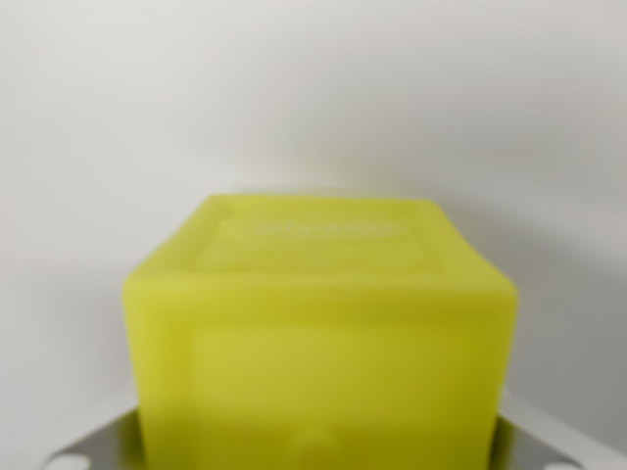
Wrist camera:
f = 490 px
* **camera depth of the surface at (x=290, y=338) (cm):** 7.5
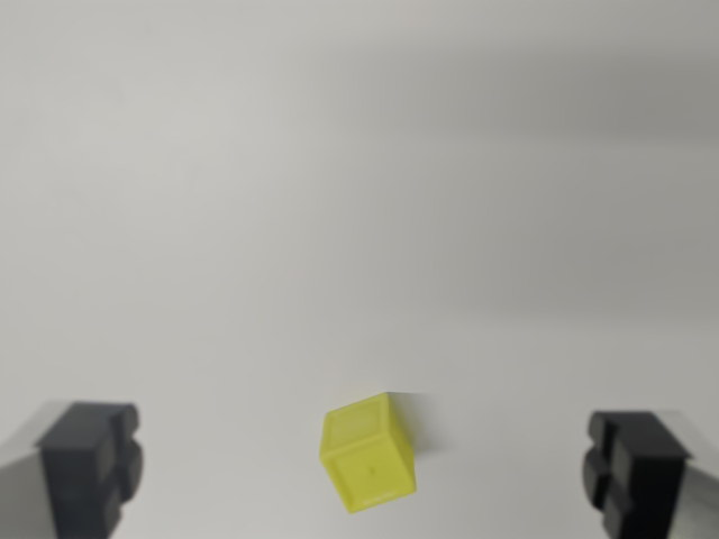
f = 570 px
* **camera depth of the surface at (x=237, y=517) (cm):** 49.0
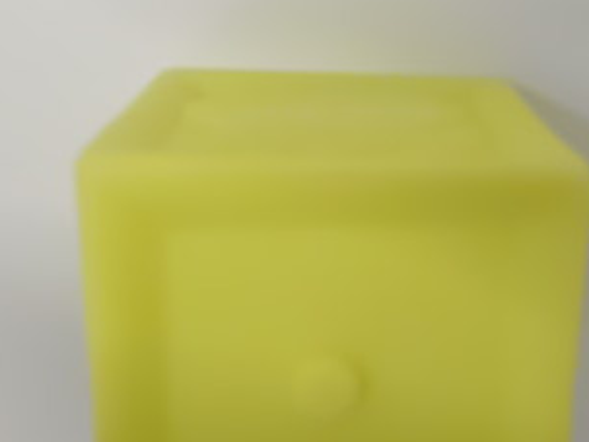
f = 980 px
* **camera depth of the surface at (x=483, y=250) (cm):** 10.7
